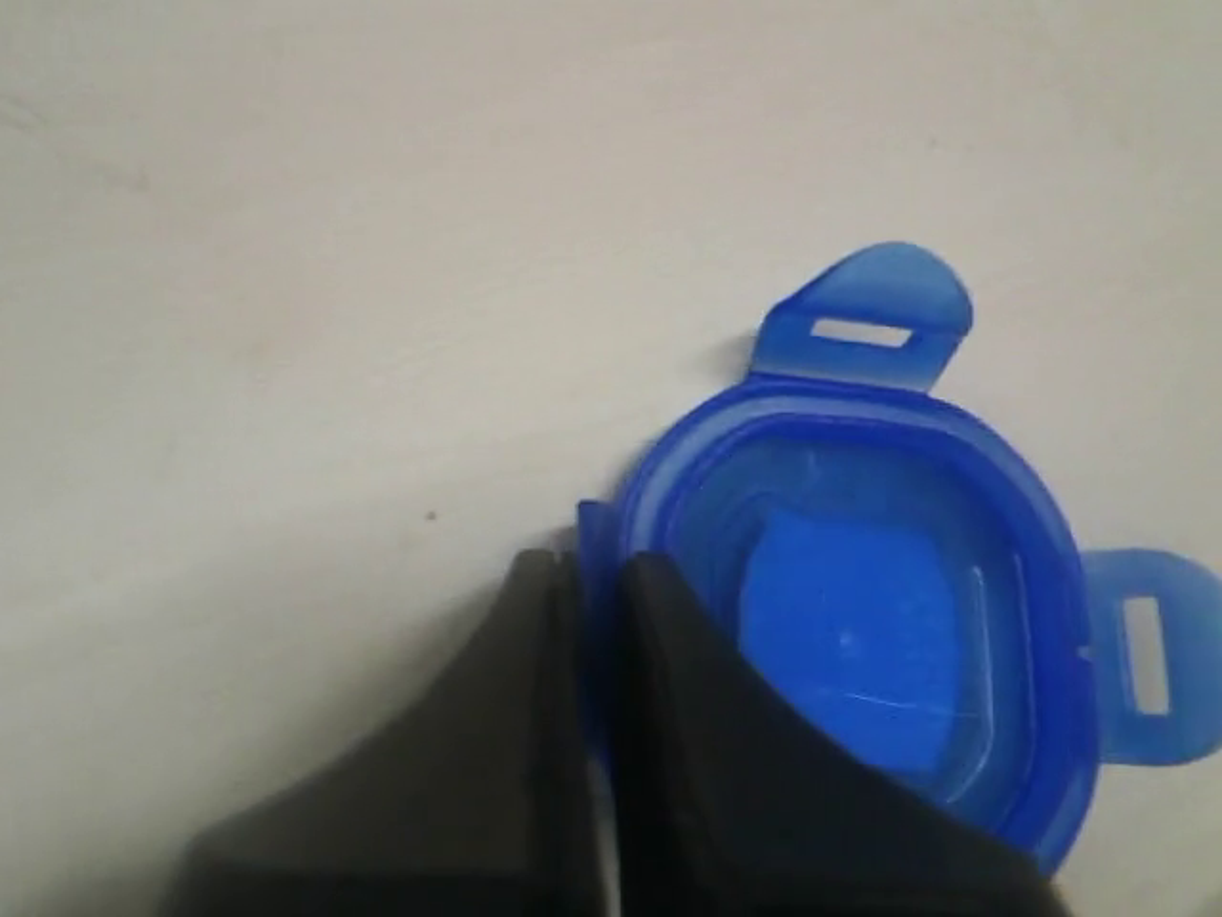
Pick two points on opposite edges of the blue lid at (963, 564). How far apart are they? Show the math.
Real size ≈ 8.3 cm
Opposite edges: (719, 396), (1125, 675)
Size in pixels = √((1125 − 719)² + (675 − 396)²) = 493 px
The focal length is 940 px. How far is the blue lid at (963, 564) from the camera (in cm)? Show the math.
Distance from the camera = focal length × real size / size in pixels = 940 × 8.3 / 493 = 15.8 cm
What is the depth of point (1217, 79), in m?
0.204
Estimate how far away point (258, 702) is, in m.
0.135
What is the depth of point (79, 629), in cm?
13.4
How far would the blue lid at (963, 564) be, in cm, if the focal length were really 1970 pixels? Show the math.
Distance from the camera = focal length × real size / size in pixels = 1970 × 8.3 / 493 = 33.2 cm
